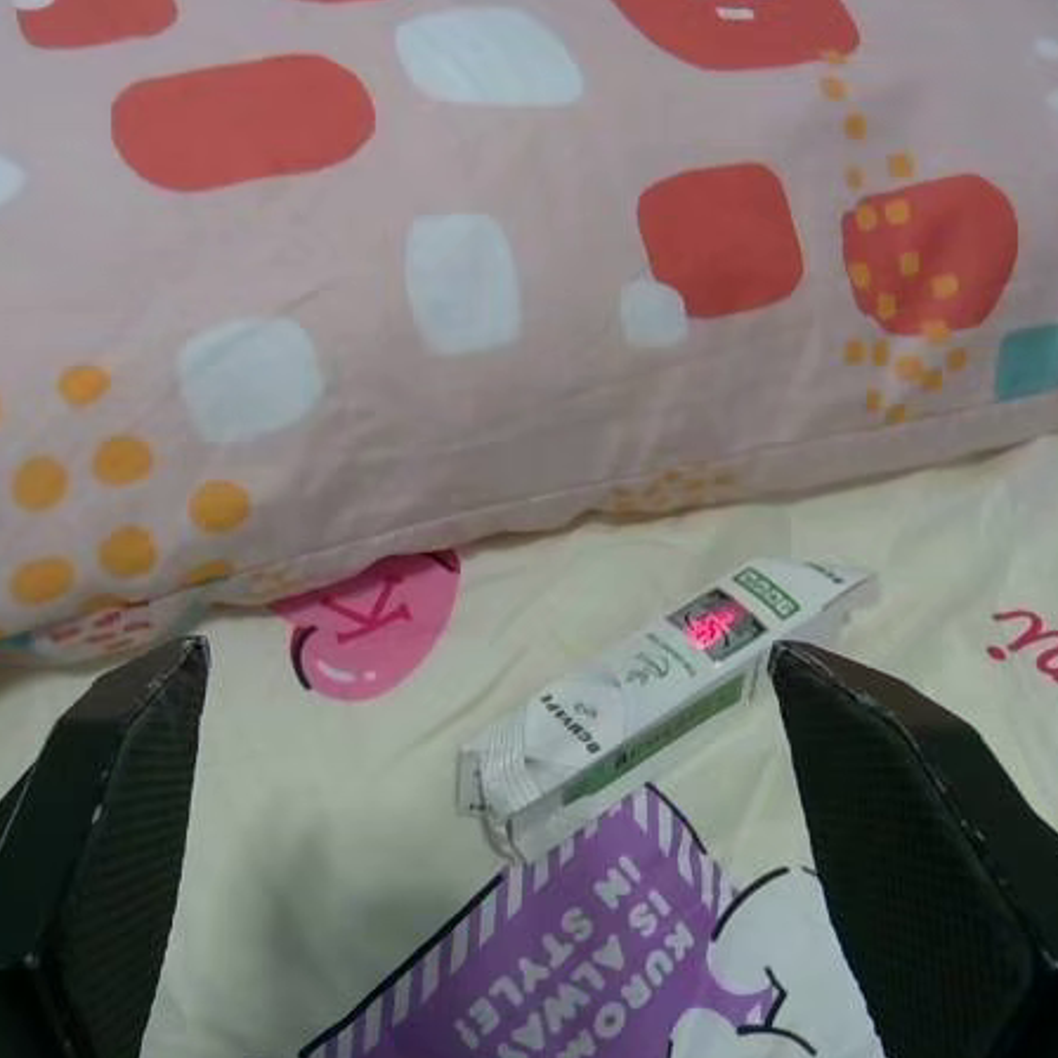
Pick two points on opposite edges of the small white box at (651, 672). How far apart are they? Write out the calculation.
Real span: about 3.7 cm
Edge pixels: (625, 638), (693, 728)
Span in the image = sqrt((693 - 625)^2 + (728 - 638)^2) = 113 px
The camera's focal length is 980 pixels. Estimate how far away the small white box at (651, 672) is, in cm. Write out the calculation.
Depth = focal length * real span / span in the image = 980 * 3.7 / 113 = 32.1 cm
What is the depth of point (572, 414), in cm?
31.3
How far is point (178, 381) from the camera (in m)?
0.272
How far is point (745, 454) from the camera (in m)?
0.351
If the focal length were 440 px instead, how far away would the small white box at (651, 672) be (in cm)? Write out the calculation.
Depth = focal length * real span / span in the image = 440 * 3.7 / 113 = 14.4 cm
